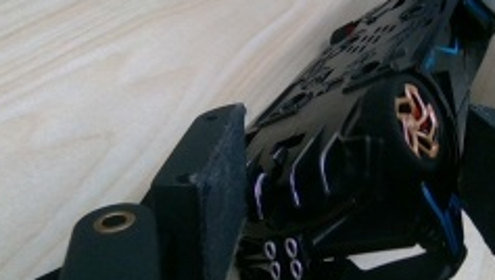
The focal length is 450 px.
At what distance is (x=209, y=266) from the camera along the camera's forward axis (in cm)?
7.4

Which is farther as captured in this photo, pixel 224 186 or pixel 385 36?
pixel 385 36

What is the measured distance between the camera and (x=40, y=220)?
0.13 m

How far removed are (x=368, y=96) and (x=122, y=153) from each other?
93mm

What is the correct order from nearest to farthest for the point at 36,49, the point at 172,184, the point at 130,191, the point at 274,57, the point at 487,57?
1. the point at 172,184
2. the point at 130,191
3. the point at 36,49
4. the point at 274,57
5. the point at 487,57

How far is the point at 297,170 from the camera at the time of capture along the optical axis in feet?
0.29

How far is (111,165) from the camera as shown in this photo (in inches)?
5.85

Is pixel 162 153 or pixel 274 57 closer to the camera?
pixel 162 153

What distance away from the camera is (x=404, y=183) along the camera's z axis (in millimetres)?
77

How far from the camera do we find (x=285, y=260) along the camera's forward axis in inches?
3.67

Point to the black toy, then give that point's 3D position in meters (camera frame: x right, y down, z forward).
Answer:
[364,140], at (0.021, 0.000, 0.080)

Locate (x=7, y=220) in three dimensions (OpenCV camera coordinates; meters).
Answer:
(-0.063, 0.021, 0.133)

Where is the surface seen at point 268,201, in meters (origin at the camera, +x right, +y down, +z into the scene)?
(0.005, 0.013, 0.095)

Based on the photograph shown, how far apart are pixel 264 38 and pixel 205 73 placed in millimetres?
36

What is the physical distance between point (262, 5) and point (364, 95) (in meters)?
0.14

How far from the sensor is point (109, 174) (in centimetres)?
14.7

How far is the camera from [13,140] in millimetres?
146

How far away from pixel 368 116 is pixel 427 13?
0.210 ft
